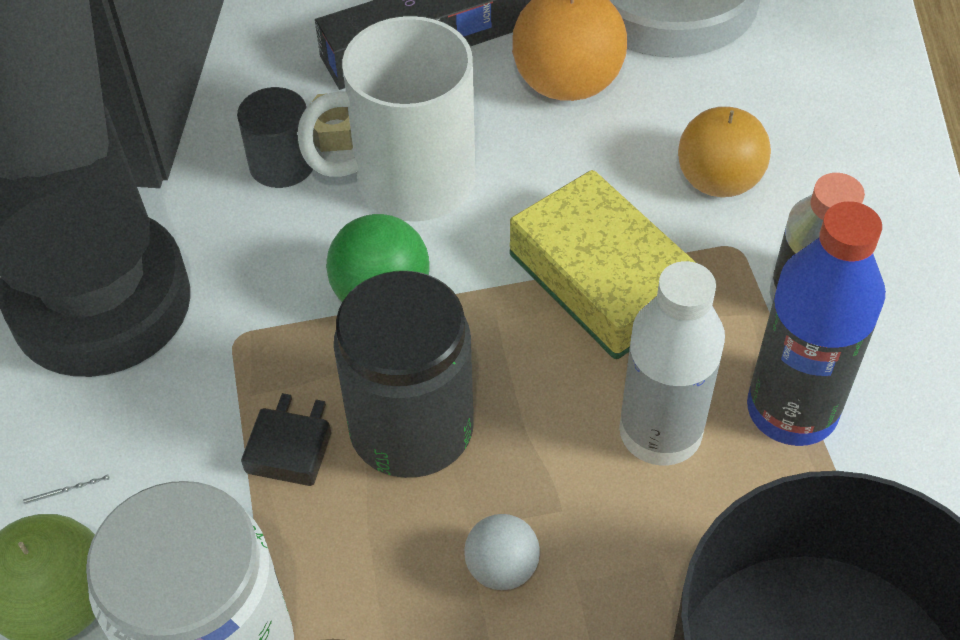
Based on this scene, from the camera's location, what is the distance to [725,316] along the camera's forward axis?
0.887 meters

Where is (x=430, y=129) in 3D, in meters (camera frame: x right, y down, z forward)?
(-0.032, -0.123, 0.868)

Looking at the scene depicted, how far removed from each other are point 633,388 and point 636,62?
0.345 m

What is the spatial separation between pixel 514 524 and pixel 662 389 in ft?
0.368

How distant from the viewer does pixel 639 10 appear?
1.010m

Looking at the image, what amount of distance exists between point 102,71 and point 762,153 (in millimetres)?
439

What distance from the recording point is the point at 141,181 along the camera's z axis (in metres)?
0.955

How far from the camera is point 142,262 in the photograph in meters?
0.876

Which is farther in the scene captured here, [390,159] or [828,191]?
[390,159]

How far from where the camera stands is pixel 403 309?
0.750 metres

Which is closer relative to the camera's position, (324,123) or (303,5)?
(324,123)

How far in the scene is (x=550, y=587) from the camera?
776mm

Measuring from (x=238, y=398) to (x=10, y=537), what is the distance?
0.175 meters

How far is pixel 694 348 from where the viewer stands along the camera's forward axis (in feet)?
2.398

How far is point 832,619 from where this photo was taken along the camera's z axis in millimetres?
758

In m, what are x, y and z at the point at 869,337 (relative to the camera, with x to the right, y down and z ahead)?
(0.217, 0.010, 0.753)

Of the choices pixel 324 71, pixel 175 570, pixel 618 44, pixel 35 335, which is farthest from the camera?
pixel 324 71

